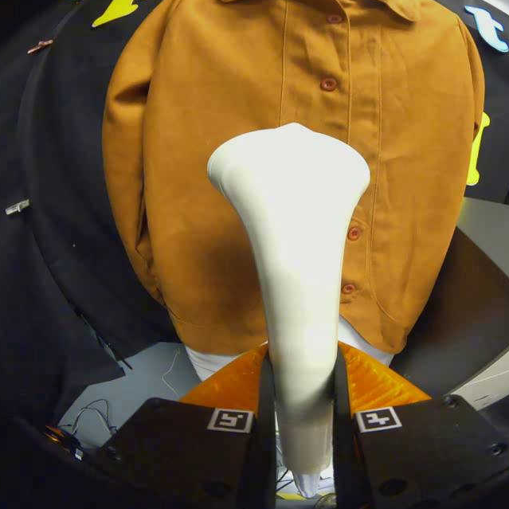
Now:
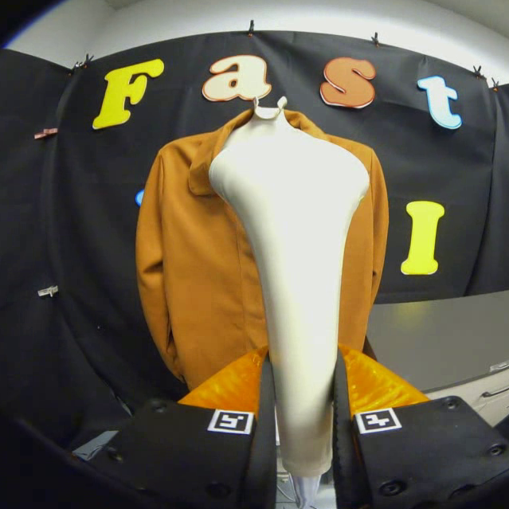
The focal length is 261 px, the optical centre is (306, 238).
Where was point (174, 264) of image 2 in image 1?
[167, 87]
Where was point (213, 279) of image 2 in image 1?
[231, 106]
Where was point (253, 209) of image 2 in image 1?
moved
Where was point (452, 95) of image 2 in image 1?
[498, 27]
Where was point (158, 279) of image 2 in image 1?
[137, 116]
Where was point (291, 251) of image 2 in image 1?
moved
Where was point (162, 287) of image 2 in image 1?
[139, 131]
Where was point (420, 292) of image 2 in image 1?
hidden
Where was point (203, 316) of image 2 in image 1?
[202, 175]
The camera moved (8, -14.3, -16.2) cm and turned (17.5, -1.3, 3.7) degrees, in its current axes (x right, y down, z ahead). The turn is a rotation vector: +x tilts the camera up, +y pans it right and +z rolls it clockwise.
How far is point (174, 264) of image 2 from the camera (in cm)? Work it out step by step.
Match in image 1: (167, 87)
Lens distortion: too large to triangulate
Depth by eye ~ 38.7 cm
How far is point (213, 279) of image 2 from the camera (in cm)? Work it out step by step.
Match in image 1: (231, 106)
Lens distortion: too large to triangulate
Depth by eye ~ 40.3 cm
